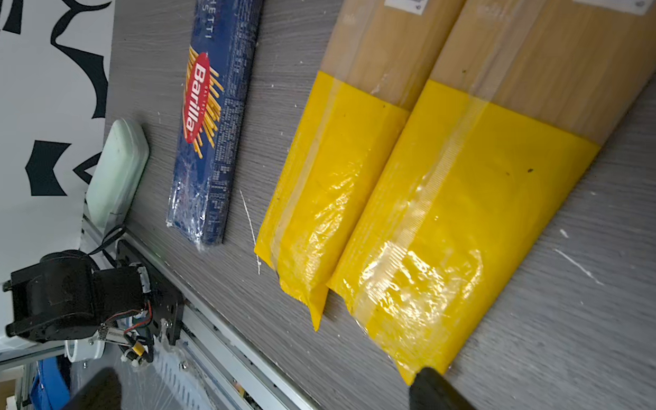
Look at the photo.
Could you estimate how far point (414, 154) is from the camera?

I'd estimate 0.209 metres.

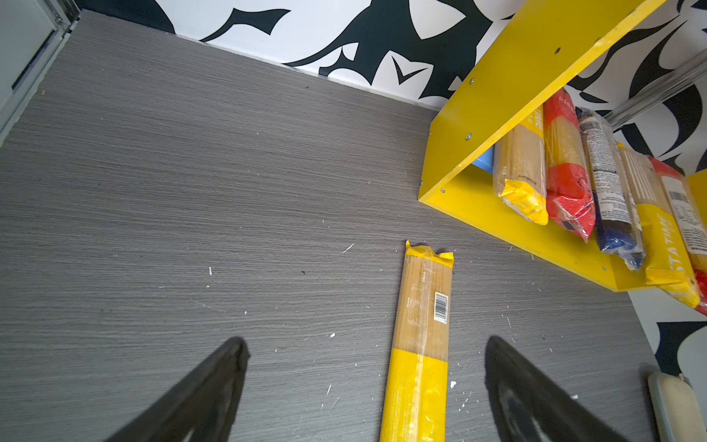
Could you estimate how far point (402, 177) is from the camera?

I'd estimate 0.478 metres.

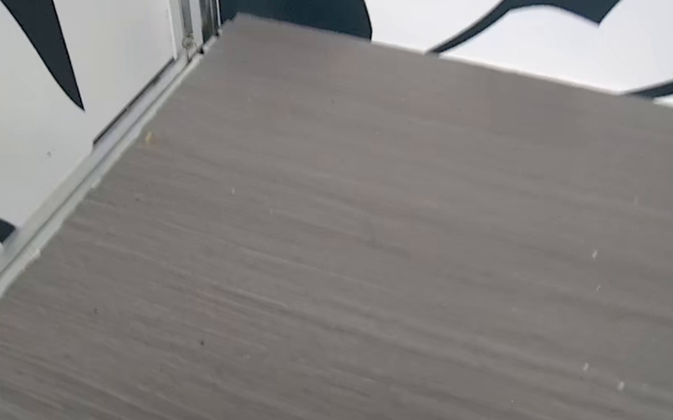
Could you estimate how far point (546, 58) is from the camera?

I'd estimate 0.452 metres.

